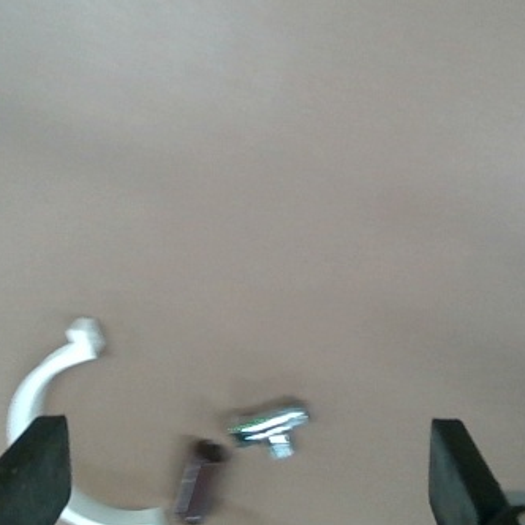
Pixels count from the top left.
* **Up or down in image to aim the gripper at the white curved clip seen at (84, 514):** Down.
* **the white curved clip seen at (84, 514) L/R of the jaws:** Left.
